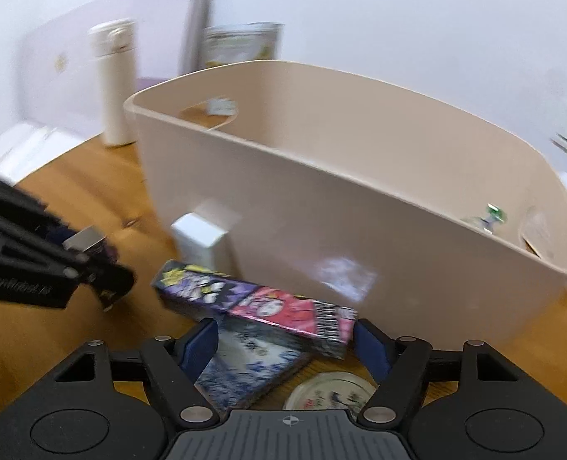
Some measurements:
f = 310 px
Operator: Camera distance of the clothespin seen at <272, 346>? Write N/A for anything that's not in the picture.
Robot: N/A
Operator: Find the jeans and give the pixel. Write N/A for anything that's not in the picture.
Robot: N/A
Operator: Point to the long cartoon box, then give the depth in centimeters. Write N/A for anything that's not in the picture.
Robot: <260, 301>, 15.9 cm
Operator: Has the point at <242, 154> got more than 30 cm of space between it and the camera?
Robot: no
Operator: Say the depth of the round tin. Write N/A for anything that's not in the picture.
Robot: 14.5 cm
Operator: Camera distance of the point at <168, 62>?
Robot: 65.0 cm
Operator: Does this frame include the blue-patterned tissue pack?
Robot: yes
